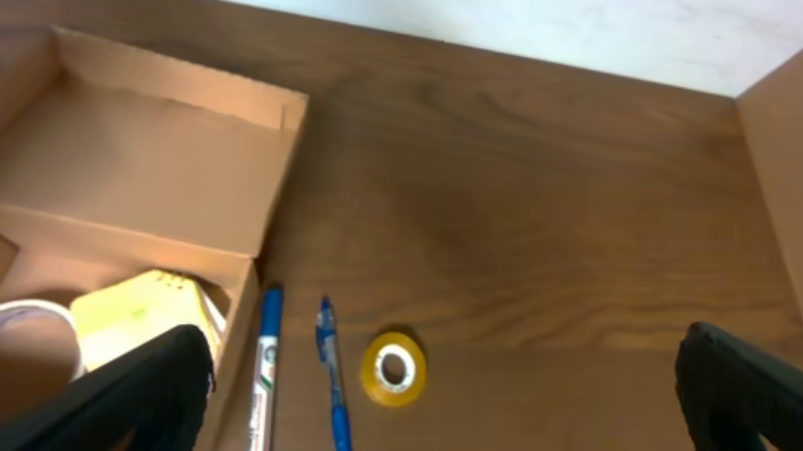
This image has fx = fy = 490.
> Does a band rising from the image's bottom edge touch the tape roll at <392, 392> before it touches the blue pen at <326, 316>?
Yes.
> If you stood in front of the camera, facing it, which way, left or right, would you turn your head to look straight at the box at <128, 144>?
Right.
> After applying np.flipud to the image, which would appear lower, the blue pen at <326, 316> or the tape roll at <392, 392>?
The blue pen.
